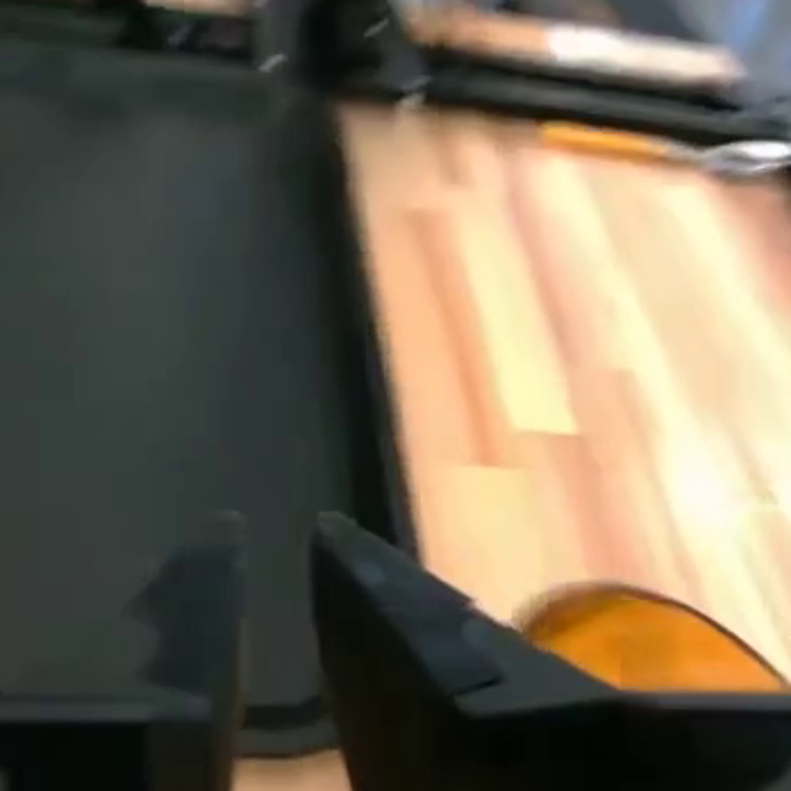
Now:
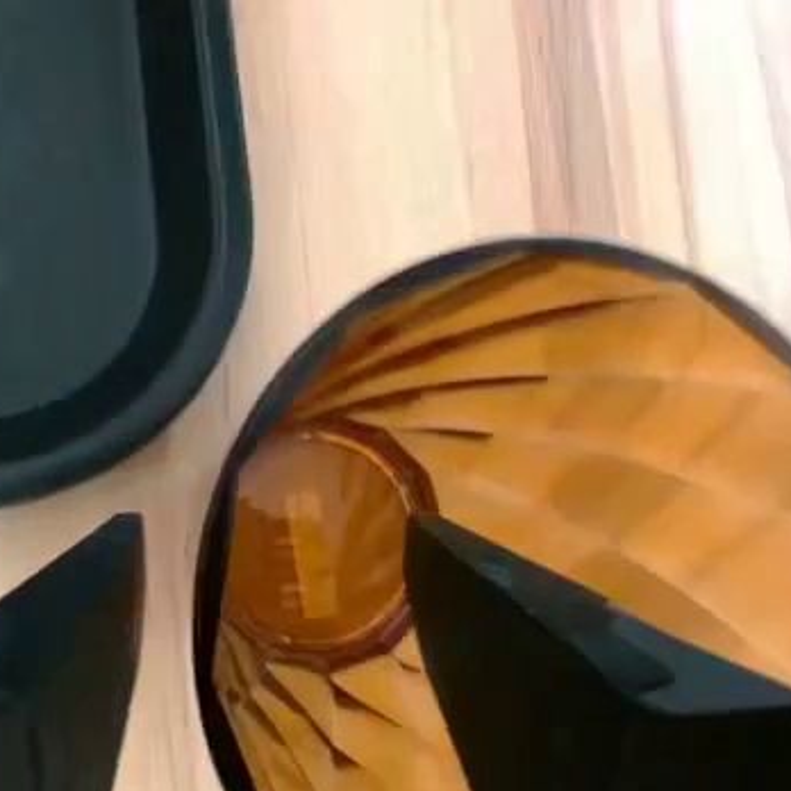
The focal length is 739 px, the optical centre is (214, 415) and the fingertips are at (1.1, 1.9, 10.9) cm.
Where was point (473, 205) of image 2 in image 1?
[548, 569]
